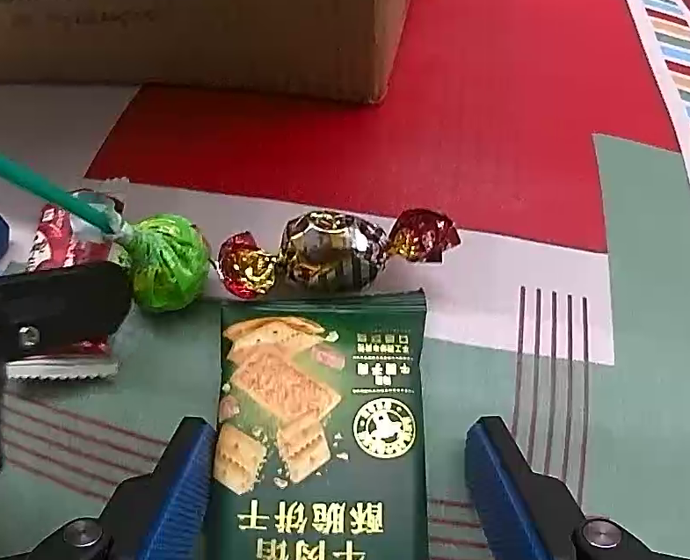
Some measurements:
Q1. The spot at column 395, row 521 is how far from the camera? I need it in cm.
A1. 10.7 cm

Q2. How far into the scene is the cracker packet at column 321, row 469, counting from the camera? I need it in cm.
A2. 11.2 cm

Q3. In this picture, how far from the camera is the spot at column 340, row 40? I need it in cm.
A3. 16.2 cm

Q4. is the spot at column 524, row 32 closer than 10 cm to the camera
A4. Nope

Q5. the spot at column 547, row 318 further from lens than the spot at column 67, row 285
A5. Yep

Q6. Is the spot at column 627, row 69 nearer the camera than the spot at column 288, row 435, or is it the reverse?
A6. The spot at column 288, row 435

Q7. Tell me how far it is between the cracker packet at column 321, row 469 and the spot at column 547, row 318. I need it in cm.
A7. 7.5 cm

